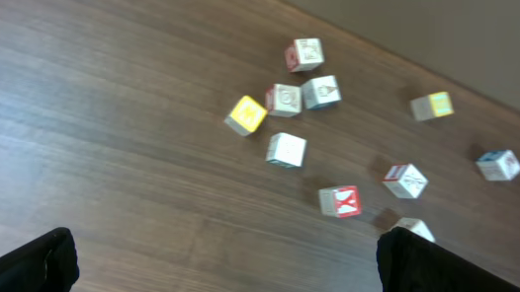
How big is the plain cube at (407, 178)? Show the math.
True size ≈ 4.0 cm
Endpoints: (393, 193), (417, 168)
Size in pixels = √((417 − 393)² + (193 − 168)²) = 35 px
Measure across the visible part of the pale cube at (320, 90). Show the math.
True size ≈ 3.4 cm
Endpoints: (317, 78), (325, 107)
Size in pixels = √((325 − 317)² + (107 − 78)²) = 30 px
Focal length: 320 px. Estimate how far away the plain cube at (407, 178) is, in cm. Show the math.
Depth = focal length × true size ÷ size in pixels = 320 × 4.0 ÷ 35 = 36.6 cm
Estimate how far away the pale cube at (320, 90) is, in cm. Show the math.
Depth = focal length × true size ÷ size in pixels = 320 × 3.4 ÷ 30 = 36.3 cm
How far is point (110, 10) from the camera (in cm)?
35.2
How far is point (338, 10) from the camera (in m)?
0.393
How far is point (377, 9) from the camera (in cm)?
37.2
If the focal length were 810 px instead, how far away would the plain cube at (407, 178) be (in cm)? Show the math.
Depth = focal length × true size ÷ size in pixels = 810 × 4.0 ÷ 35 = 92.6 cm
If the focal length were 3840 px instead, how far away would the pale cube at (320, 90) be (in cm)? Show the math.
Depth = focal length × true size ÷ size in pixels = 3840 × 3.4 ÷ 30 = 435.2 cm
